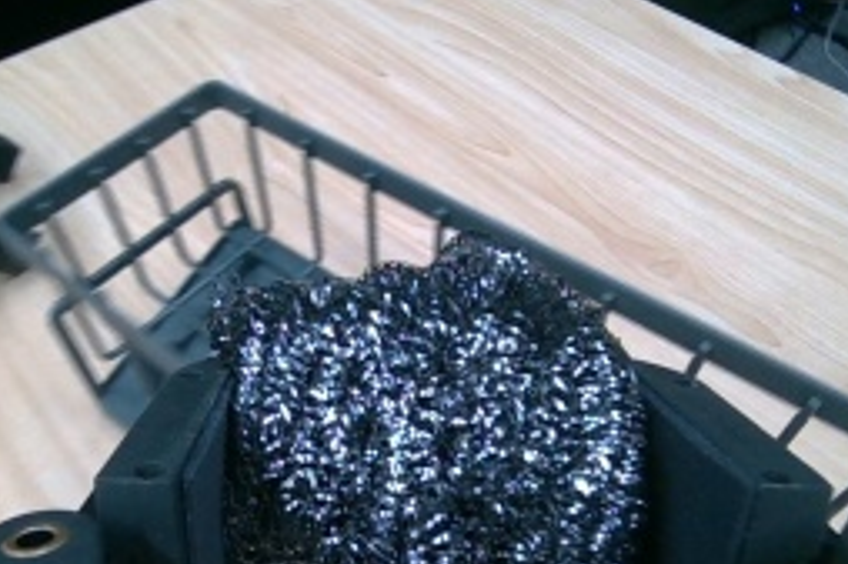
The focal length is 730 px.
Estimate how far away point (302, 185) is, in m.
0.371
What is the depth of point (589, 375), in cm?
8.8
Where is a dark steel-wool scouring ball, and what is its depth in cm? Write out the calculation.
Position in the image: (435, 512)
Endpoints: (232, 502), (641, 470)
Apparent span = √((641 - 232)² + (502 - 470)²) = 410 px
Real span ≈ 4.9 cm
Distance from the camera = focal length × real span / apparent span = 730 × 4.9 / 410 = 8.7 cm
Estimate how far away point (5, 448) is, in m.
0.290
